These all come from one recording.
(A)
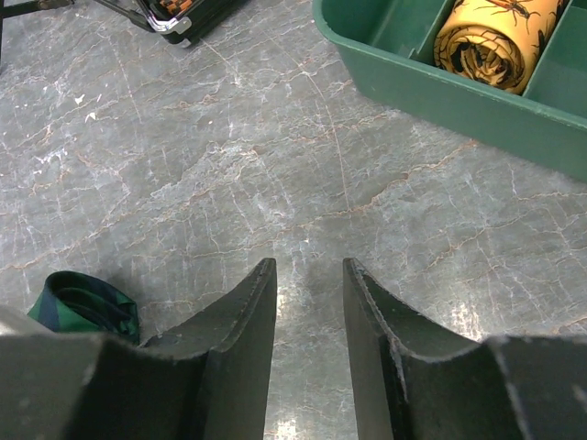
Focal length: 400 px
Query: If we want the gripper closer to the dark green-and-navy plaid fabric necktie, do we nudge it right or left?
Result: Left.
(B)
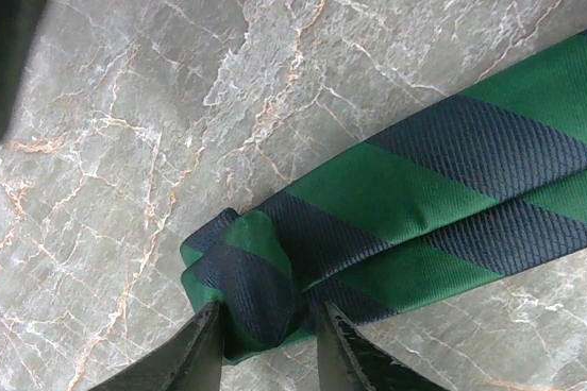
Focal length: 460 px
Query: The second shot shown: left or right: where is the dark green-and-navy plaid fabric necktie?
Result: Right.
